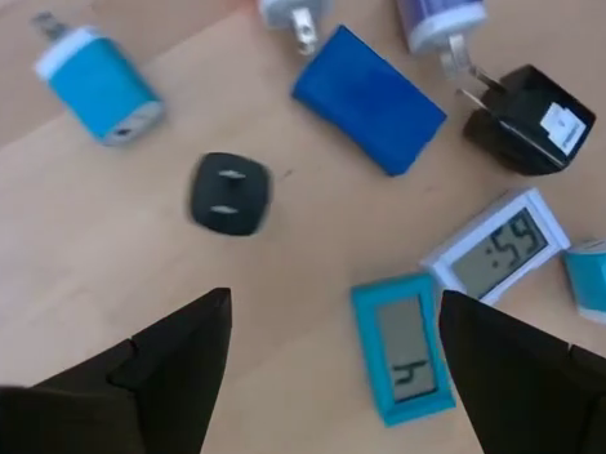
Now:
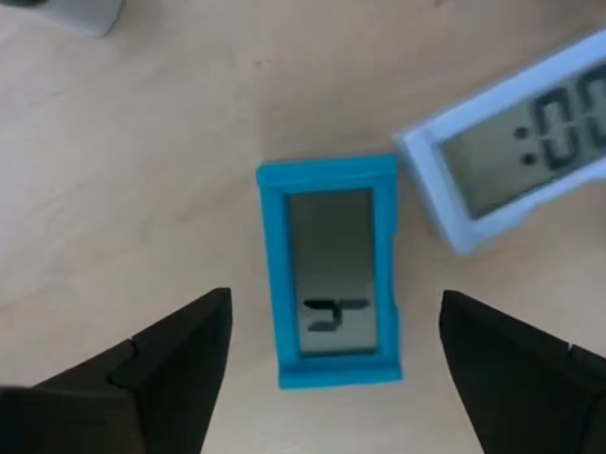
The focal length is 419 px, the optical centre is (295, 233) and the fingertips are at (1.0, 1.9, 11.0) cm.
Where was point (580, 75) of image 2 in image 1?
[510, 220]
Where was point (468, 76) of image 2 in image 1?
[452, 223]
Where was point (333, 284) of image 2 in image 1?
[406, 354]
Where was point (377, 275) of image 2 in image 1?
[429, 343]
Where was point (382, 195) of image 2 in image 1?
[425, 296]
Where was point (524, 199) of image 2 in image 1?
[499, 286]
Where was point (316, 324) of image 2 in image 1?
[399, 380]
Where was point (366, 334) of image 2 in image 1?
[429, 381]
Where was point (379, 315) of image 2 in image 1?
[435, 367]
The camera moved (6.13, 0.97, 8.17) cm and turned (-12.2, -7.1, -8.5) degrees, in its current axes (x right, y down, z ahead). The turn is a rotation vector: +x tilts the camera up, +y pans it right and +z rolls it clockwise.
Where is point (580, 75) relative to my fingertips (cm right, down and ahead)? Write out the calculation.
Same point in image 1: (510, 220)
Lens distortion: small
Without the rotation = (510, 220) rotated by (12.2, 7.1, 8.5) degrees = (593, 164)
Disparity in y = 164 − 75 = 89 px
Pixels from centre = 164 − 233 = -69 px
Depth = (focal length × move down − pixels from centre × move ahead) ÷ disparity = (419 × 0.97 − (-69) × 8.17) ÷ 89 = (406.43 − (-563.73)) ÷ 89 = 970.16 ÷ 89 = 10.9 cm
Right of the camera = (x − centre x) × depth ÷ focal length = (580 − 295) × 10.9 ÷ 419 = 7.4 cm
Down from the camera = (y − centre y) × depth ÷ focal length = (75 − 233) × 10.9 ÷ 419 = -4.1 cm
Offset = (right, down, depth) − fingertips = (7.4, -4.1, 10.9) − (1.0, 1.9, 11.0) = (6.4, -6.0, -0.1) cm
Between the fingers? no
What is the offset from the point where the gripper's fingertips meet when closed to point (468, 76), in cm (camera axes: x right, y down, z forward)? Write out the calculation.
Same point in image 1: (452, 223)
Lens distortion: small
Without the rotation = (452, 223) rotated by (12.2, 7.1, 8.5) degrees = (526, 159)
Disparity in y = 159 − 76 = 83 px
Pixels from centre = 159 − 233 = -74 px
Depth = (focal length × move down − pixels from centre × move ahead) ÷ disparity = (419 × 0.97 − (-74) × 8.17) ÷ 83 = (406.43 − (-604.58)) ÷ 83 = 1011.01 ÷ 83 = 12.2 cm
Right of the camera = (x − centre x) × depth ÷ focal length = (468 − 295) × 12.2 ÷ 419 = 5.0 cm
Down from the camera = (y − centre y) × depth ÷ focal length = (76 − 233) × 12.2 ÷ 419 = -4.6 cm
Offset = (right, down, depth) − fingertips = (5.0, -4.6, 12.2) − (1.0, 1.9, 11.0) = (4.0, -6.5, 1.2) cm
Between the fingers? no
